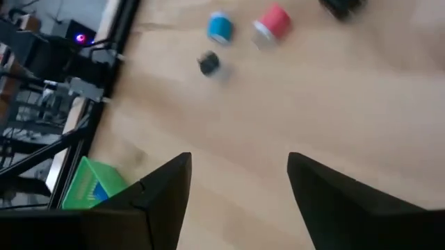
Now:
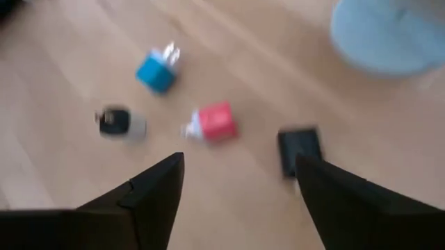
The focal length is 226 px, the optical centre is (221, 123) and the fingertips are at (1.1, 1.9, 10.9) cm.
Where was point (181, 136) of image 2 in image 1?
[256, 53]
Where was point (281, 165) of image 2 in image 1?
[334, 14]
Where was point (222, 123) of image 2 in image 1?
[278, 15]
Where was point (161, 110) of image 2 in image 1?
[234, 50]
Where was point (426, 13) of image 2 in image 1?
out of view
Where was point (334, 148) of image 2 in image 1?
out of view
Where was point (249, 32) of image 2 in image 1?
out of view
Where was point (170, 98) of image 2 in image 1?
[236, 40]
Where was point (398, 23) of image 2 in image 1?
out of view
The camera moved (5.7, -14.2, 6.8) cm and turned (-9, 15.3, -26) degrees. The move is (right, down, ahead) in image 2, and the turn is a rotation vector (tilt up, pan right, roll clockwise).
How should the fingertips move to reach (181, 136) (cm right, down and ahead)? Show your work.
Same point in image 1: (256, 53)
Lens distortion: small
With the camera's turn undone = (256, 53) rotated by (9, -15.3, 26) degrees = (234, 25)
Shift in y = 25 − 136 = -111 px
Pixels from centre = 25 − 123 = -98 px
Depth = (focal length × move down − pixels from centre × move ahead) / shift = (226 × (-14.2) − (-98) × 6.8) / (-111) = (-3209.2 − (-666.4)) / (-111) = -2542.8 / (-111) = 22.9 cm
Right of the camera = (x − centre x) × depth / focal length = (181 − 221) × 22.9 / 226 = -4.1 cm
Down from the camera = (y − centre y) × depth / focal length = (136 − 123) × 22.9 / 226 = 1.3 cm
Offset = (right, down, depth) − fingertips = (-4.1, 1.3, 22.9) − (1.1, 1.9, 10.9) = (-5.2, -0.6, 12.0) cm
Is that point where the fingertips would close? no
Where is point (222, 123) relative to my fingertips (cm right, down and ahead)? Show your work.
Same point in image 1: (278, 15)
Lens distortion: small
With the camera's turn undone = (278, 15) rotated by (9, -15.3, 26) degrees = (270, 1)
Shift in y = 1 − 123 = -122 px
Pixels from centre = 1 − 123 = -122 px
Depth = (focal length × move down − pixels from centre × move ahead) / shift = (226 × (-14.2) − (-122) × 6.8) / (-122) = (-3209.2 − (-829.6)) / (-122) = -2379.6 / (-122) = 19.5 cm
Right of the camera = (x − centre x) × depth / focal length = (222 − 221) × 19.5 / 226 = 0.1 cm
Down from the camera = (y − centre y) × depth / focal length = (123 − 123) × 19.5 / 226 = 0.0 cm
Offset = (right, down, depth) − fingertips = (0.1, 0.0, 19.5) − (1.1, 1.9, 10.9) = (-1.0, -1.9, 8.6) cm
Is that point where the fingertips would close? no
